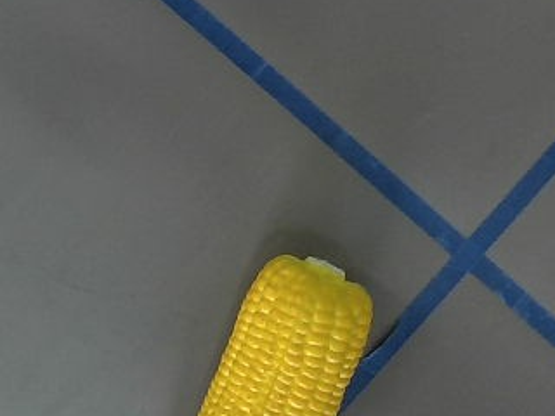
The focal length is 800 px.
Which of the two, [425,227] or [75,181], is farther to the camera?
[425,227]

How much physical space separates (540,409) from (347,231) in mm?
117

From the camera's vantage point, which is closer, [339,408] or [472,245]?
[339,408]

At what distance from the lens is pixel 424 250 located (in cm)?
35.9

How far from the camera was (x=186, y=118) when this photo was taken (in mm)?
341

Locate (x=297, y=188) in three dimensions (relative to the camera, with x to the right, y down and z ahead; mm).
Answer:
(8, -9, 349)

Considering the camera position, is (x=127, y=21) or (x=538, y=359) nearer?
(x=127, y=21)

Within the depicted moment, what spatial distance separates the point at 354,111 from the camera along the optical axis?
35.0 centimetres

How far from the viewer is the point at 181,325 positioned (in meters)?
0.35

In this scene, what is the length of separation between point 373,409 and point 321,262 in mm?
81

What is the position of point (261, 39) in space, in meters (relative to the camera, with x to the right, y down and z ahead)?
(-0.007, -0.072, 0.342)

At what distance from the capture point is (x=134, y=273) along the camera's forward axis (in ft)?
1.12

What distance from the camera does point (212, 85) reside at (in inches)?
13.42

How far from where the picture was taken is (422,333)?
361 mm

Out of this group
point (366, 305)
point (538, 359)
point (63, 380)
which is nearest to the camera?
point (366, 305)

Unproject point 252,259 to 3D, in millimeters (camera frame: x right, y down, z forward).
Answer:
(-11, 22, 349)

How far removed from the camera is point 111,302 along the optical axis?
342 millimetres

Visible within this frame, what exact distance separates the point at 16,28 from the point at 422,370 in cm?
23.0

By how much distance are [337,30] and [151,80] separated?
8.2 cm

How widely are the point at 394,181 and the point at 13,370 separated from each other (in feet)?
0.60

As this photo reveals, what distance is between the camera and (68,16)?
33.1 cm

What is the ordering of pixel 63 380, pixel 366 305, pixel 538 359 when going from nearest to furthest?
pixel 366 305, pixel 63 380, pixel 538 359
